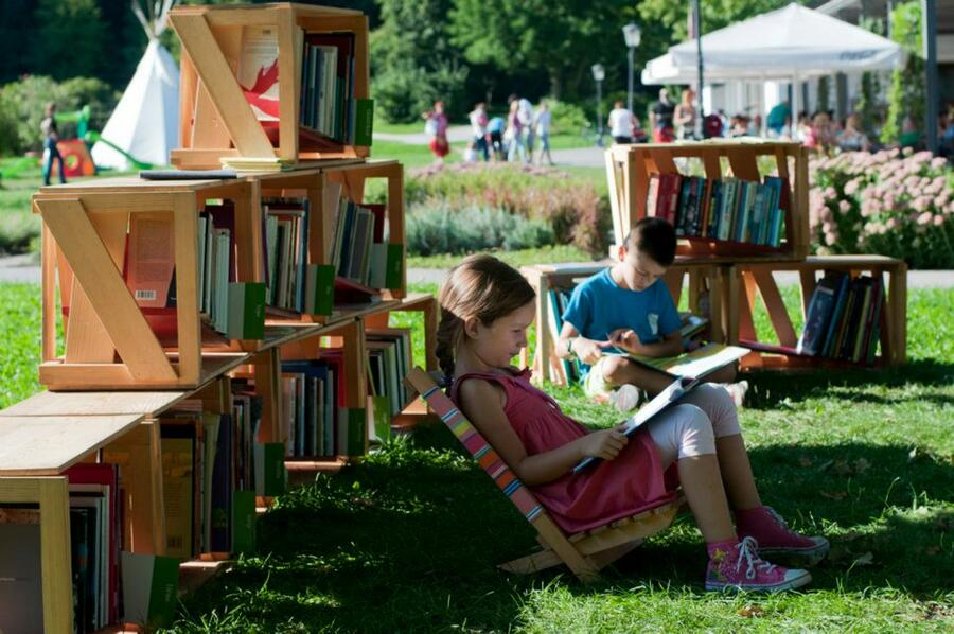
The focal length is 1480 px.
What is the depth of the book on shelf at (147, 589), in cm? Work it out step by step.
Endpoints: (149, 554), (149, 626)
Real size ~ 22.0 cm
Size in the image = 626 - 554 = 72 px
Distance from the camera = focal length * real size / size in the image = 1480 * 22.0 / 72 = 452.2 cm
